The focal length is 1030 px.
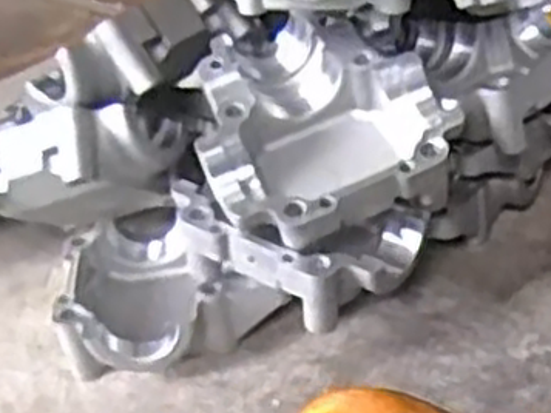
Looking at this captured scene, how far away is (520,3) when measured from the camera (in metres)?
0.652

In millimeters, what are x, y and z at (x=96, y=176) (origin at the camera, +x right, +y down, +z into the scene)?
(-101, -16, 615)

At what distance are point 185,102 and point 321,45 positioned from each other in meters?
0.137

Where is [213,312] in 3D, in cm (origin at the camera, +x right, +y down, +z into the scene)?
(-3.5, 6.2, 60.4)

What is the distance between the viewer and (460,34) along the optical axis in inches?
27.42

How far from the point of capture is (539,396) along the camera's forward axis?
53.2cm

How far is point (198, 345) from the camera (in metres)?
0.613

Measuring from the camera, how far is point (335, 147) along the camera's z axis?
1.996ft

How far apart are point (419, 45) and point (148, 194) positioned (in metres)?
0.210

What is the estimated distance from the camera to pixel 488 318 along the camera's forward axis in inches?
23.73

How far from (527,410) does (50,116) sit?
0.320m

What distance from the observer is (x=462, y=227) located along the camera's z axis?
63.8cm

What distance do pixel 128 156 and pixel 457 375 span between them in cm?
23.0

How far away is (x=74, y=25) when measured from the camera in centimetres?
113.4

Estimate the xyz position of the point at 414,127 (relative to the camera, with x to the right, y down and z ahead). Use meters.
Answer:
(0.079, -0.045, 0.589)

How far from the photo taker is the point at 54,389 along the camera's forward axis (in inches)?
23.99

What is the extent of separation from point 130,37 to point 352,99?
12.9 centimetres
